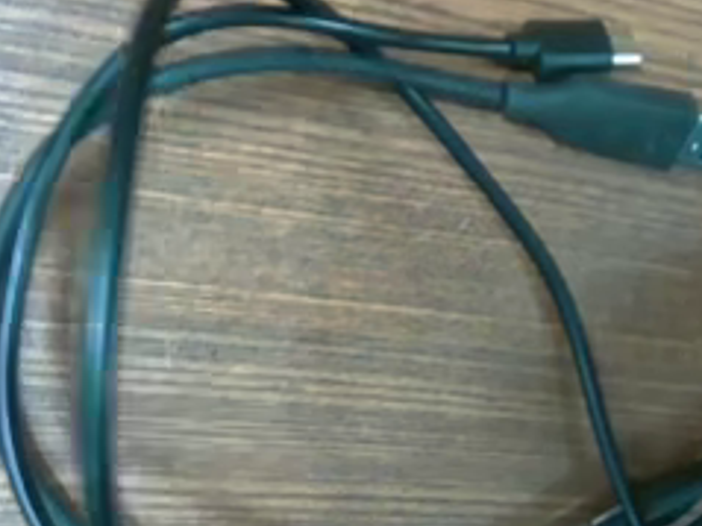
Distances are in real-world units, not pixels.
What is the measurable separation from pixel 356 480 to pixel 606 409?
0.168ft

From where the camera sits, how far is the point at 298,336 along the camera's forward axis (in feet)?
0.579

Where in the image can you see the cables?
[524,307]

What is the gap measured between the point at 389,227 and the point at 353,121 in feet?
0.066

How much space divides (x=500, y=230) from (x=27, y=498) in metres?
0.096

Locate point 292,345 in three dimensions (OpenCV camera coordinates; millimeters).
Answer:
(-10, 15, 176)

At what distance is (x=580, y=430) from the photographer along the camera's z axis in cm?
18.6

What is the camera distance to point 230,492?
0.574ft

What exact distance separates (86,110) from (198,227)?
26mm

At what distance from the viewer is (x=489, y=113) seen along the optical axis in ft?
0.596

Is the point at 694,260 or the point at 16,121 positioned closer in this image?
the point at 16,121

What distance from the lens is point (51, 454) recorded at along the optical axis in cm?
17.0

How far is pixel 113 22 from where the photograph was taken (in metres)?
0.170

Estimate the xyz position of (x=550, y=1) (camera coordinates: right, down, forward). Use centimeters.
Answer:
(3.9, -5.0, 18.3)

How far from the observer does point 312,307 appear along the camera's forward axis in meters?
0.177

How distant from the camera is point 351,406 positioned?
17.8 centimetres
